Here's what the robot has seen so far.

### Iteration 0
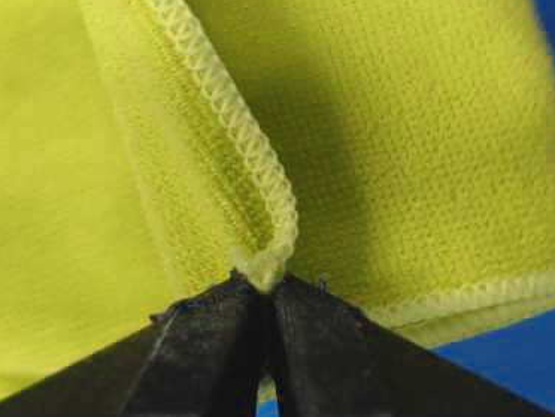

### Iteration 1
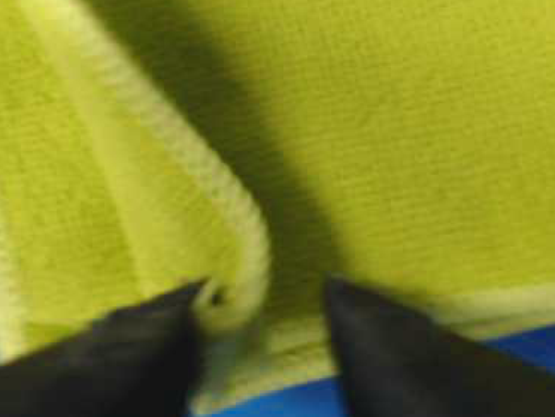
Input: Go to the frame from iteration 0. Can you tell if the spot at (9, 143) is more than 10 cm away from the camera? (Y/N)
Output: Y
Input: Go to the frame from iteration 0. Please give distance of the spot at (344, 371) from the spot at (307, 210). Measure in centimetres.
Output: 7.2 cm
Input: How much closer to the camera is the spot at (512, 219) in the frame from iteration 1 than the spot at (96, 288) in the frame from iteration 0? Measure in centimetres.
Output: 2.9 cm
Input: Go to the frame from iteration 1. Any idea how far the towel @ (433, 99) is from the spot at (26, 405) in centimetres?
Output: 10.4 cm
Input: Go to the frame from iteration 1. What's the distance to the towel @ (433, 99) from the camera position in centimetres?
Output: 17.3 cm
